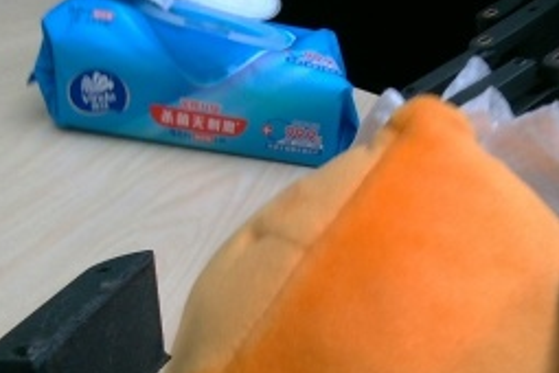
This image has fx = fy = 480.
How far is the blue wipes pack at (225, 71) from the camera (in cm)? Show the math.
Actual size ≈ 18.8 cm
Edges: (43, 43), (352, 91)
Apparent size = √((352 - 43)² + (91 - 43)²) = 313 px
Distance from the camera = focal length · actual size / apparent size = 480 · 18.8 / 313 = 28.8 cm
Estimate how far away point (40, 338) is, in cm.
6.2
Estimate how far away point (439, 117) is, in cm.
9.5
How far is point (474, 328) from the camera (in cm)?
8.2
